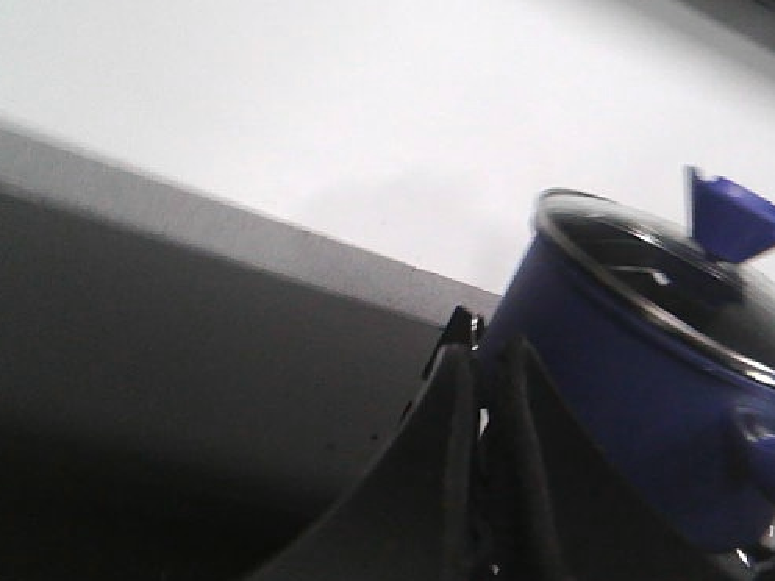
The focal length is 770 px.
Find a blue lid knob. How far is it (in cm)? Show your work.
Pixel: (736, 227)
Endpoints: (717, 258), (752, 192)
Size in pixels = sqrt((752 - 717)^2 + (258 - 192)^2) = 75 px
True size ≈ 3.5 cm
Depth = focal length * true size / size in pixels = 770 * 3.5 / 75 = 35.9 cm
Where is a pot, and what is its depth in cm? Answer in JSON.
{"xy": [710, 384], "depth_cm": 29.4}
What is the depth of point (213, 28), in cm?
53.2
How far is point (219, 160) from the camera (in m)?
0.568
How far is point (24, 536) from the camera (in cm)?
26.8
